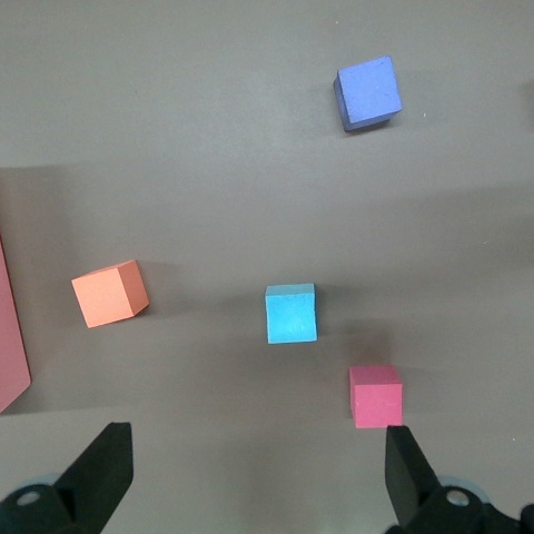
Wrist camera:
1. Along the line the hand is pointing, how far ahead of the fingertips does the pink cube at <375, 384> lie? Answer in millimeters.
around 353 mm
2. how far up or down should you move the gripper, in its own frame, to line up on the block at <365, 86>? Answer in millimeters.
235 mm up
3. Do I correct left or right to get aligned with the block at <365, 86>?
right
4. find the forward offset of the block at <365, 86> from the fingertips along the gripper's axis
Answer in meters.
around 0.321 m
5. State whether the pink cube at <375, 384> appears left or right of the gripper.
right
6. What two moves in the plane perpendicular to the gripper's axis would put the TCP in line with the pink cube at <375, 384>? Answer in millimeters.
116 mm right; 106 mm down
